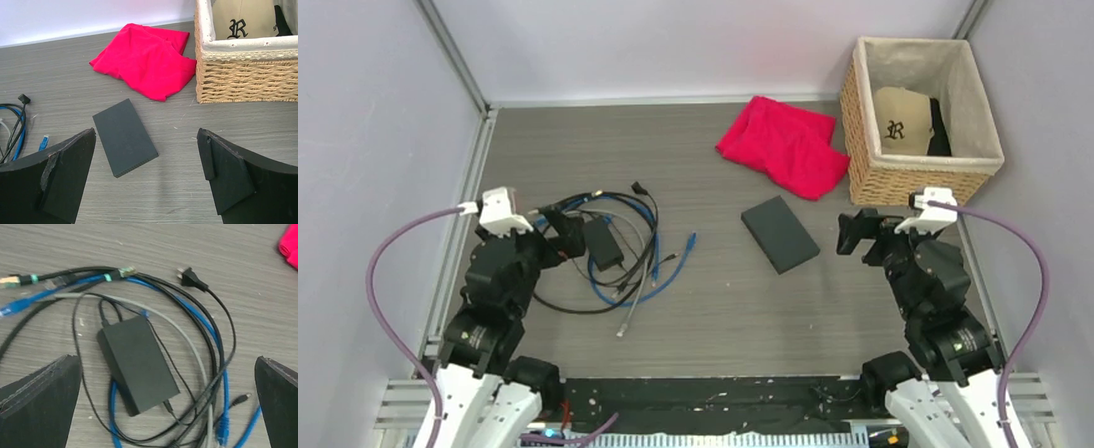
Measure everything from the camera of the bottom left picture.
* **the black power brick seen at (138, 367) left-right offset from the fingertips:** Left 3.6 centimeters.
* **camera-to-black power brick seen at (138, 367) distance:** 33.7 centimeters.
